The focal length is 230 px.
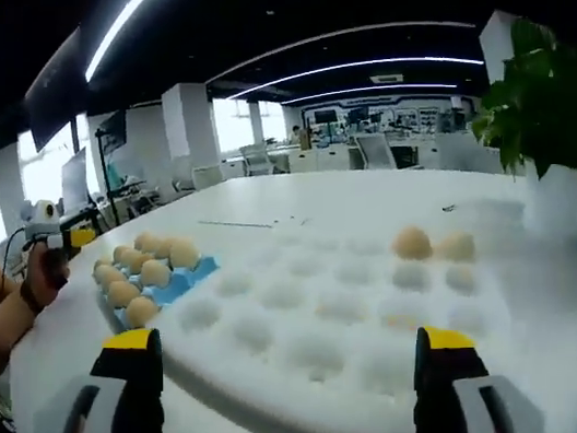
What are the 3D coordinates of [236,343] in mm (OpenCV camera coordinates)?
(-38, 94, 148)

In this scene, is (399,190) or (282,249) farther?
(399,190)

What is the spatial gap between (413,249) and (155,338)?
9.11 inches

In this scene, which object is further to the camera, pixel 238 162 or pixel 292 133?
pixel 292 133

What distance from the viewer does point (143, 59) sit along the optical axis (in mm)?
2280

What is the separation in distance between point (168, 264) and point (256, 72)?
5.01 meters

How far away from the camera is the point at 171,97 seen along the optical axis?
3.57 m

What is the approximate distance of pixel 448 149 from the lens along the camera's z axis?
162.2 centimetres

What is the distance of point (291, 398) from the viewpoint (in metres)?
0.10

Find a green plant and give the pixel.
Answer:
[548,106]

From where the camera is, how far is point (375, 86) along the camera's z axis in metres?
4.38

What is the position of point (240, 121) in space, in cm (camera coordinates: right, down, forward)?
(-110.2, -220.7, 497.3)

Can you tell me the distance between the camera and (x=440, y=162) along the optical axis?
173.5 centimetres

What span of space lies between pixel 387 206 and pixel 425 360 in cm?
43.6

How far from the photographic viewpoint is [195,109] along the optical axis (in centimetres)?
375.5

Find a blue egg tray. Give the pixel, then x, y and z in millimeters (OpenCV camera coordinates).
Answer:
(173, 285), at (-137, 81, 240)

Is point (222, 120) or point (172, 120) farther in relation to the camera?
point (222, 120)

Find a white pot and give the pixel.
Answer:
(554, 202)

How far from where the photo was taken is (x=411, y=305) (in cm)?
15.2

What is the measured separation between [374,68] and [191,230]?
5112 millimetres
